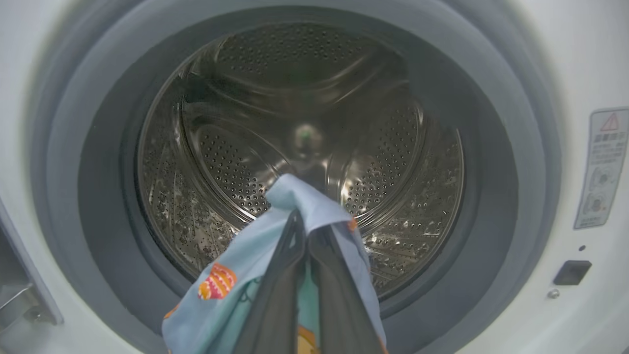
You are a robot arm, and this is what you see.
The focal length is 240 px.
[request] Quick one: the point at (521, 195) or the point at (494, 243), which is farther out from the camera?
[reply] I'd go with the point at (494, 243).
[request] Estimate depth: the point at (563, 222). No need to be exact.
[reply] It's about 13cm away.
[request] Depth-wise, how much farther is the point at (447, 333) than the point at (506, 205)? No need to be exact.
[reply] The point at (447, 333) is 4cm farther back.
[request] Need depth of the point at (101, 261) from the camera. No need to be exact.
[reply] Maybe 16cm.
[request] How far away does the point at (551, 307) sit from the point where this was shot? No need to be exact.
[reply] That's 15cm.
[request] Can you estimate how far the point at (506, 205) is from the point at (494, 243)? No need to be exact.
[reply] They're about 3cm apart.
